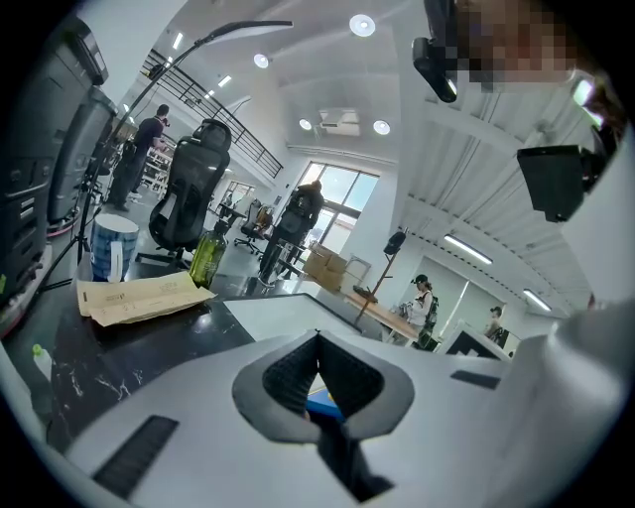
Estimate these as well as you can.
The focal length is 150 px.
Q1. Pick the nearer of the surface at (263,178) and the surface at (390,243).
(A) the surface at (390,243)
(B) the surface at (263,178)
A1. (A) the surface at (390,243)

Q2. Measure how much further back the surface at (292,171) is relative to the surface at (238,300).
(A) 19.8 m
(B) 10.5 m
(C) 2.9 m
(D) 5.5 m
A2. (D) 5.5 m

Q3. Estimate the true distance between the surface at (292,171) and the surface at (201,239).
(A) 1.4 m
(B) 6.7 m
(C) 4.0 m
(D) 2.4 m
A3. (B) 6.7 m

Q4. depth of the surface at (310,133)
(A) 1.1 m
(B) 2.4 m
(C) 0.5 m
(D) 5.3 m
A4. (D) 5.3 m

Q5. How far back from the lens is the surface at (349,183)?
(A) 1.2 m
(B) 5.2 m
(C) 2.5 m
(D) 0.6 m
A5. (B) 5.2 m

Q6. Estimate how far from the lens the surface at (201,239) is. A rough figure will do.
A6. 0.3 m

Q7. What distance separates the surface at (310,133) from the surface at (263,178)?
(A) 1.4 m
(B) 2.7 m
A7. (B) 2.7 m

